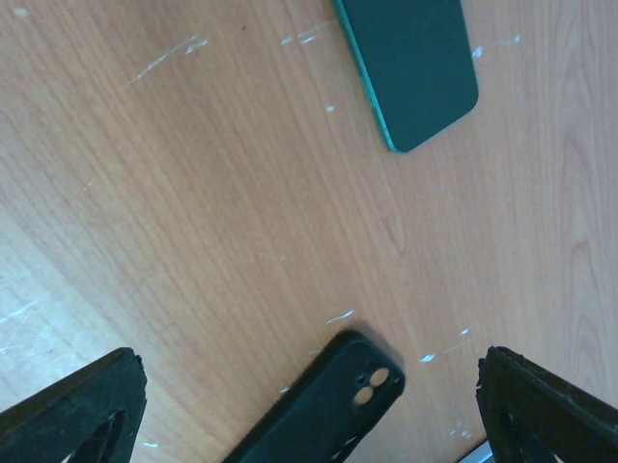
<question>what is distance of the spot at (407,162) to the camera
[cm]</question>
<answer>Somewhere near 23.5 centimetres.</answer>
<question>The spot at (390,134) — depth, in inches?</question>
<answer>About 8.6 inches.</answer>
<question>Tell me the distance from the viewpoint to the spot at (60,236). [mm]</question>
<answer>Somewhere near 167 millimetres.</answer>
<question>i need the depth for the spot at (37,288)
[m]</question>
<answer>I'd estimate 0.169 metres.</answer>
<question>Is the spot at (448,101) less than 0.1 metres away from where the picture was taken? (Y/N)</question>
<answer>N.</answer>
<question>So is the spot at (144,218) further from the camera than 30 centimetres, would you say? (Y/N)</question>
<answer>N.</answer>
